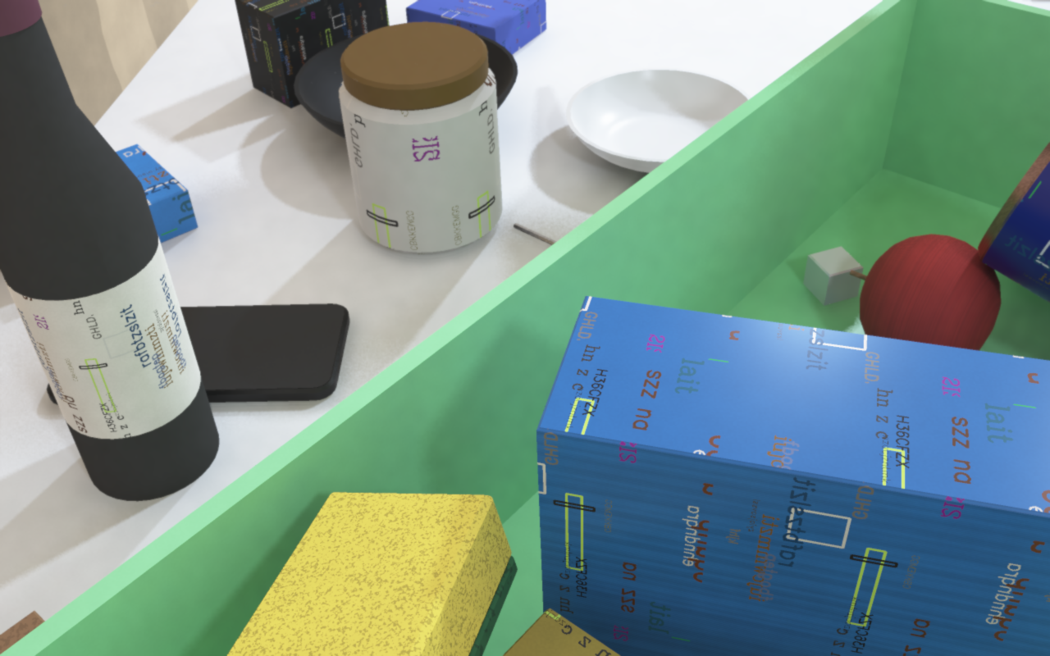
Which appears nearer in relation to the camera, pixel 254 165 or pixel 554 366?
pixel 554 366

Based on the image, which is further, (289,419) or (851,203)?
(851,203)

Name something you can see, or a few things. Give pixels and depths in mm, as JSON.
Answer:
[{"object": "cube", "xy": [832, 275], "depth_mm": 557}, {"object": "jar", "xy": [422, 136], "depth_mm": 566}]

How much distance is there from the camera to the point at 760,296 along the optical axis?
578 millimetres

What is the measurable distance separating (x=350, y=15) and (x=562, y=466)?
0.547 metres

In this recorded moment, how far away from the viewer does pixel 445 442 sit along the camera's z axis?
40.2 cm

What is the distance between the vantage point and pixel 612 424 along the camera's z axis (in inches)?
11.45

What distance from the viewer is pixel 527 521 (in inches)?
18.32

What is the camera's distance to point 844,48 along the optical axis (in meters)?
0.548

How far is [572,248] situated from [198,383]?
0.184 meters

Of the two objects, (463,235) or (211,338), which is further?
(463,235)

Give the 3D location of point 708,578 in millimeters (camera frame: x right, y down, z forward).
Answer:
(53, 72, 311)

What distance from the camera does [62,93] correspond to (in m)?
0.386

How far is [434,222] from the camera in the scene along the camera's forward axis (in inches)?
23.67

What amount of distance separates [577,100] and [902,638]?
471 mm

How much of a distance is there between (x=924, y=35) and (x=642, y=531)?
0.422 metres

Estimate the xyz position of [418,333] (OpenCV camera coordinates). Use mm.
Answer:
(-56, 3, 569)

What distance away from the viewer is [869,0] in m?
0.867
